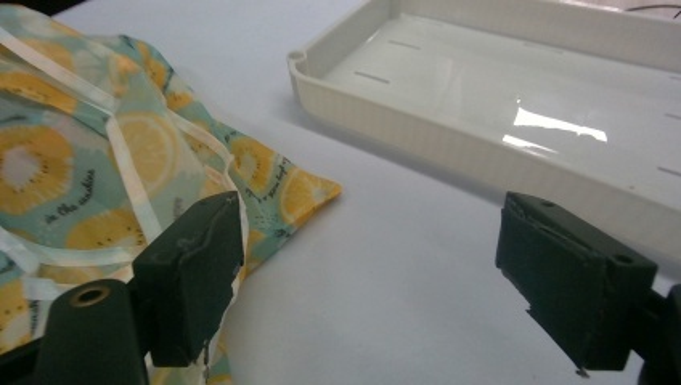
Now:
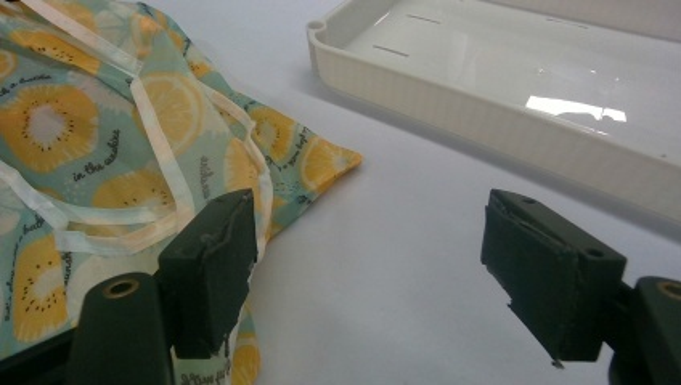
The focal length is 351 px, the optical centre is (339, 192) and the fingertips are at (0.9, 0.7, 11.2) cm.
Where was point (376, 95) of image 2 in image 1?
[356, 124]
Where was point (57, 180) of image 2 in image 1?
[29, 222]
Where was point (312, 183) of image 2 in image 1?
[290, 216]
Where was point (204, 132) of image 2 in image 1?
[179, 173]
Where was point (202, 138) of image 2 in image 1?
[176, 179]
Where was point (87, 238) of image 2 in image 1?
[56, 286]
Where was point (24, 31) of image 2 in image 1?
[1, 72]
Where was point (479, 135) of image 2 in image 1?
[458, 163]
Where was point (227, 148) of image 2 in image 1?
[201, 189]
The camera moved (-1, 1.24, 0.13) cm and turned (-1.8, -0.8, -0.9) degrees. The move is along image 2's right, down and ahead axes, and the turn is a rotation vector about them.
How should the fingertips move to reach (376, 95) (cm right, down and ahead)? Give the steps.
In image 1: (356, 124)
Lens distortion: small
With the camera's turn undone = (356, 124) rotated by (1.8, 0.8, 0.9) degrees = (362, 113)
Shift in y = 113 − 95 = 18 px
Pixels from centre = 113 − 192 = -79 px
Depth = (focal length × move down − pixels from centre × move ahead) / shift = (351 × 1.24 − (-79) × 0.13) / 18 = (435.24 − (-10.27)) / 18 = 445.51 / 18 = 24.8 cm
Right of the camera = (x − centre x) × depth / focal length = (376 − 339) × 24.8 / 351 = 2.6 cm
Down from the camera = (y − centre y) × depth / focal length = (95 − 192) × 24.8 / 351 = -6.9 cm
From the fingertips = (right, down, depth) − fingertips = (2.6, -6.9, 24.8) − (0.9, 0.7, 11.2) = (1.7, -7.6, 13.6) cm
Would the fingertips close on that exact spot? no
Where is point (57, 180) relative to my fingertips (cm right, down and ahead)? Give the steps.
In image 1: (29, 222)
Lens distortion: small
With the camera's turn undone = (29, 222) rotated by (1.8, 0.8, 0.9) degrees = (38, 206)
Shift in y = 206 − 180 = 26 px
Pixels from centre = 206 − 192 = 14 px
Depth = (focal length × move down − pixels from centre × move ahead) / shift = (351 × 1.24 − 14 × 0.13) / 26 = (435.24 − 1.82) / 26 = 433.42 / 26 = 16.7 cm
Right of the camera ≈ -13.6 cm
Down from the camera ≈ -0.6 cm
From the fingertips = (right, down, depth) − fingertips = (-13.6, -0.6, 16.7) − (0.9, 0.7, 11.2) = (-14.5, -1.3, 5.5) cm
Would the fingertips close on that exact spot? no
